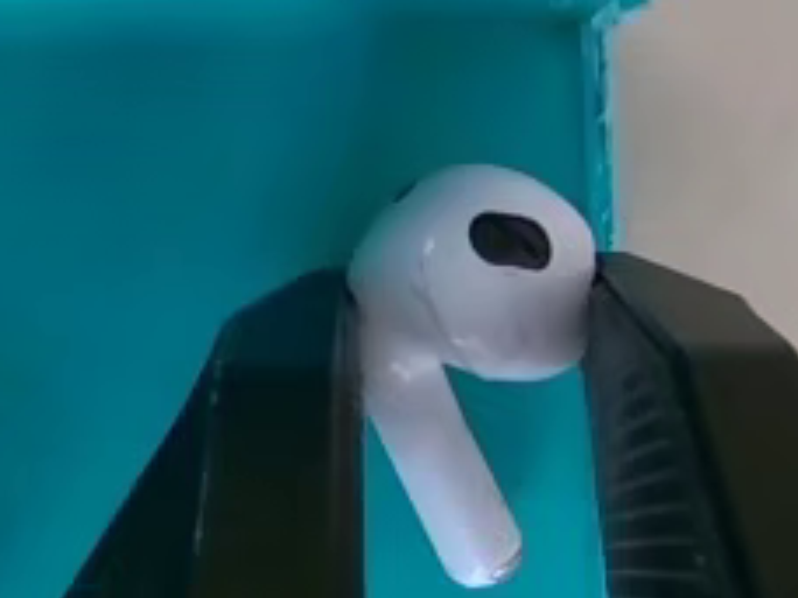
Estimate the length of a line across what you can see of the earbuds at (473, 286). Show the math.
Actual size ~ 2.5 cm
Endpoints: (408, 495), (510, 168)
Apparent size = sqrt((510 - 408)**2 + (495 - 168)**2) = 343 px
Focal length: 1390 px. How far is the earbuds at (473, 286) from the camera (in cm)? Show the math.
Distance from the camera = focal length * actual size / apparent size = 1390 * 2.5 / 343 = 10.1 cm
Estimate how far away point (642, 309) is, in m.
0.083
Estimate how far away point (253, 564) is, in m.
0.065
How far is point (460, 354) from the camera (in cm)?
9.6
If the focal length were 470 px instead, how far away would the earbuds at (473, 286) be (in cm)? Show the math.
Distance from the camera = focal length * actual size / apparent size = 470 * 2.5 / 343 = 3.4 cm
